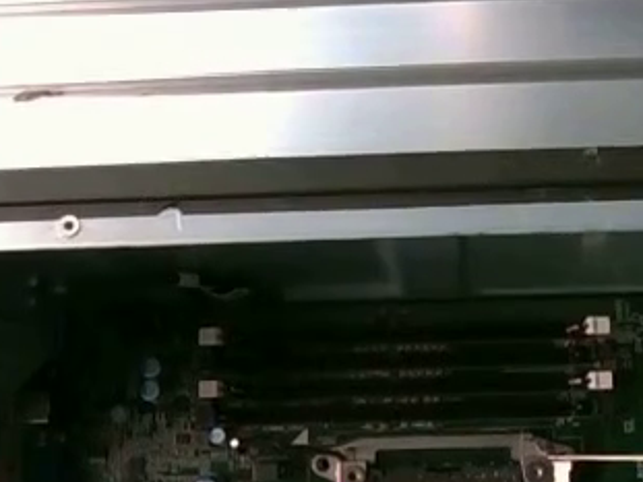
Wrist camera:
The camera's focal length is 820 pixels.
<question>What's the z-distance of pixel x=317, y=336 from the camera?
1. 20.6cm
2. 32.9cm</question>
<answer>2. 32.9cm</answer>
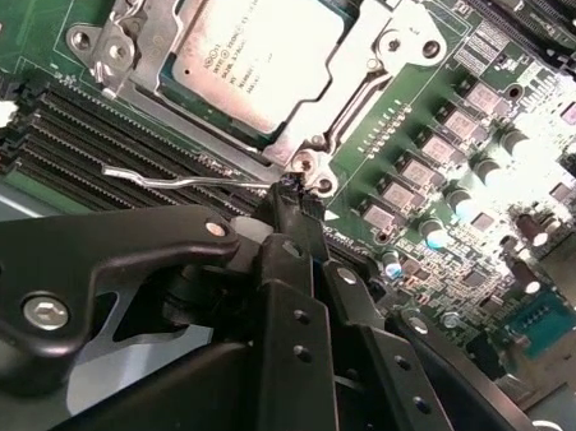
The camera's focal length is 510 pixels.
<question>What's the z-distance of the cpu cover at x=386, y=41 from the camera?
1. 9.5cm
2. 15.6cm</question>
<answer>2. 15.6cm</answer>
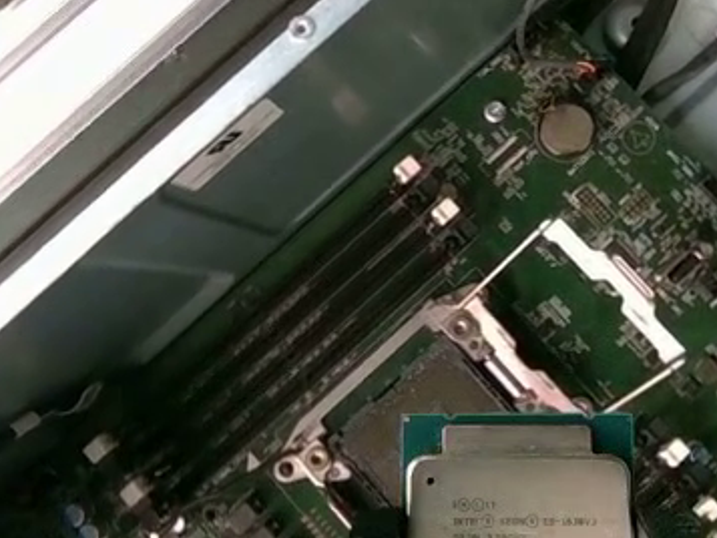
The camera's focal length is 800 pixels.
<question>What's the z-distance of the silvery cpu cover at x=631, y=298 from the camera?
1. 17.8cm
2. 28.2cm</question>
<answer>2. 28.2cm</answer>
